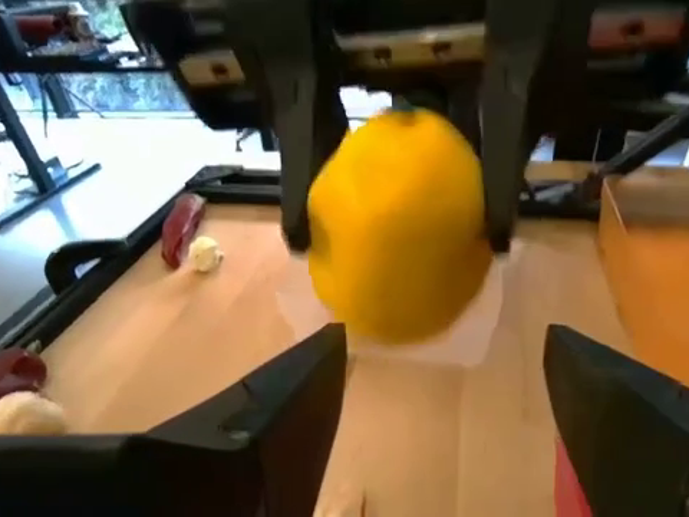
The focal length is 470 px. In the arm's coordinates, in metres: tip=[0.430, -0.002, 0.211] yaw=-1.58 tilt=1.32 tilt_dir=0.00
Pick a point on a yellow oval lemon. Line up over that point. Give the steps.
Yellow oval lemon: at (398, 256)
Spot straight below the gripper: (450, 344)
Gap right in the picture ≈ -0.011 m
Gap up in the picture ≈ 0.002 m
Picture right, in the arm's axes = (cos(yaw), sin(yaw)) = (cos(-1.58), sin(-1.58)) = (-0.009, -1.000)
Picture up, in the arm's axes = (-sin(yaw), cos(yaw)) = (1.000, -0.009)
Move = gap right × picture right + gap up × picture up = -0.011 × (-0.009, -1.000) + 0.002 × (1.000, -0.009) = (0.002, 0.011) m
New position = tip + move = (0.430, -0.002) + (0.002, 0.011) = (0.432, 0.009) m
Distance to move = √(0.002² + 0.011²) = 0.011 m
Lined up before moving (within 0.02 m)? 0.011 < 0.02, so yes
